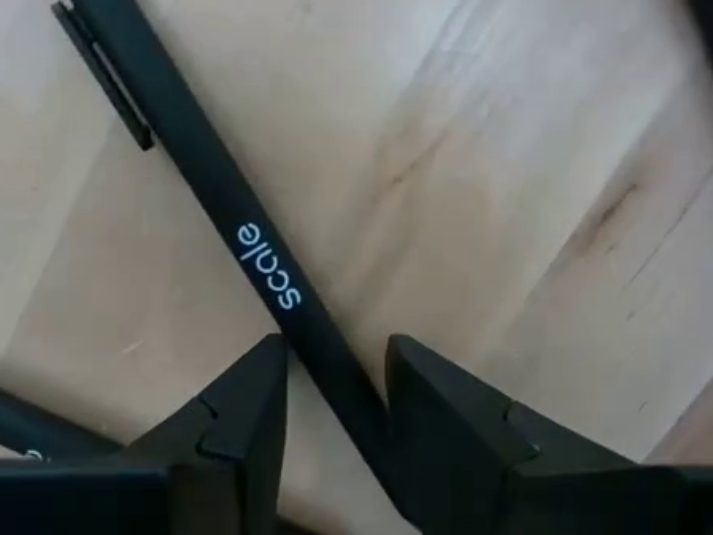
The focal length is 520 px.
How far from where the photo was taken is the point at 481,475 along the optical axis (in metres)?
0.07

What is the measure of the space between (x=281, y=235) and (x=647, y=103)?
2.79 inches

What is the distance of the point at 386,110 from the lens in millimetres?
95

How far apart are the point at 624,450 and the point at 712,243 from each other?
0.148ft

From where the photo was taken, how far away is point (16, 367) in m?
0.10

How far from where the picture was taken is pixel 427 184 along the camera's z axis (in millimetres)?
99

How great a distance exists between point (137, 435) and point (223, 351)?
2.7cm

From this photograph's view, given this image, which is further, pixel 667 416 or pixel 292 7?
pixel 667 416

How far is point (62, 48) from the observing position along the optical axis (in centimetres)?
8.8

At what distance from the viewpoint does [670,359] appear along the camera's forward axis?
0.11 m

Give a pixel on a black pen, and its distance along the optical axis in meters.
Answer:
[265, 267], 0.096 meters

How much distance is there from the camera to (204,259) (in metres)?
0.10

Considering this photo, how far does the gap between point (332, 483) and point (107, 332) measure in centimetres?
5.7

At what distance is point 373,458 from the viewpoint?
0.11m

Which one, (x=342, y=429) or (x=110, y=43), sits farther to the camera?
(x=342, y=429)

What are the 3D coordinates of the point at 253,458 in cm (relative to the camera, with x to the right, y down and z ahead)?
(-1.3, 2.3, 6.1)

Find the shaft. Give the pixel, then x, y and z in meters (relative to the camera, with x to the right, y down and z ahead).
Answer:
(327, 362), at (-0.006, 0.019, 0.101)

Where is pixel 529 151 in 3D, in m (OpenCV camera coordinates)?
(0.032, -0.021, 0.099)
